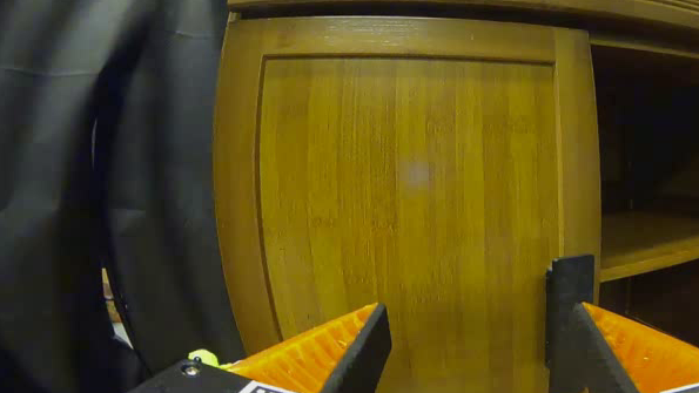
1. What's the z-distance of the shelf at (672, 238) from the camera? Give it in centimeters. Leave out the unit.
27.2
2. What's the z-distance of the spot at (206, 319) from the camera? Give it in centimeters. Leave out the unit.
67.1
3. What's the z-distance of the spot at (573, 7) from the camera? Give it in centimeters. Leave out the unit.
19.5
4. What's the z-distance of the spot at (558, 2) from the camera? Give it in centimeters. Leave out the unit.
19.7
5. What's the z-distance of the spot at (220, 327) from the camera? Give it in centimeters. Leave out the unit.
67.4
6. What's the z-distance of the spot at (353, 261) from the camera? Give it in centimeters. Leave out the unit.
24.0
